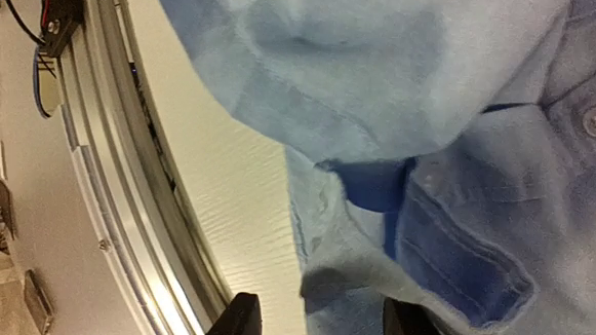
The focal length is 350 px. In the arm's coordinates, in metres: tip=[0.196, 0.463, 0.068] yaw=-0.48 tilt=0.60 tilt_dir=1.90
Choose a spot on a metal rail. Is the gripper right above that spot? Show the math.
Metal rail: pixel (103, 139)
Spot straight below the gripper: (380, 240)
Error right in the picture ≈ -0.213 m
Error up in the picture ≈ 0.039 m
Picture right, in the arm's axes = (cos(yaw), sin(yaw)) = (cos(-0.48), sin(-0.48)) = (0.887, -0.462)
Picture up, in the arm's axes = (-sin(yaw), cos(yaw)) = (0.462, 0.887)
Move = error right × picture right + error up × picture up = -0.213 × (0.887, -0.462) + 0.039 × (0.462, 0.887) = (-0.171, 0.133) m
Target = tip + move = (0.196, 0.463) + (-0.171, 0.133) = (0.025, 0.596) m
Length of the move = √((-0.171)² + 0.133²) = 0.217 m
Lined up (within 0.02 m)? 0.217 ≥ 0.02, so no
